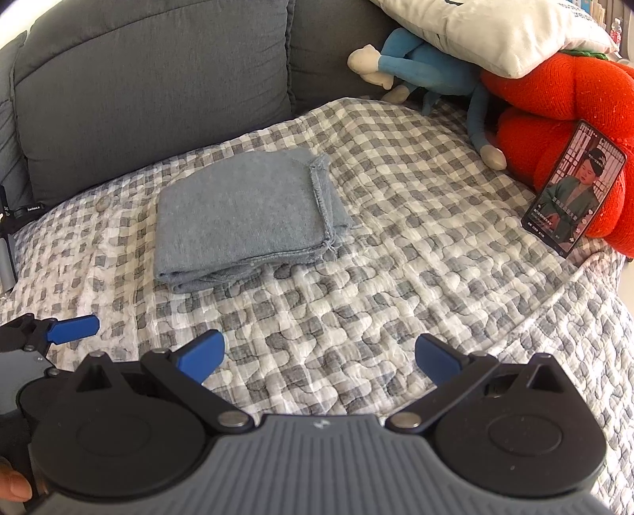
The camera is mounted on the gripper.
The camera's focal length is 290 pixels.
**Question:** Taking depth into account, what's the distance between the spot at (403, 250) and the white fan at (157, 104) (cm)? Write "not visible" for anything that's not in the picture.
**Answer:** not visible

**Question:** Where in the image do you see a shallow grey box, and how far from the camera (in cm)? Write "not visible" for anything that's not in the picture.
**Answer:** not visible

**Question:** Where along the depth axis is the spot at (321, 203), counting from the camera (cm)?
**Answer:** 26.2

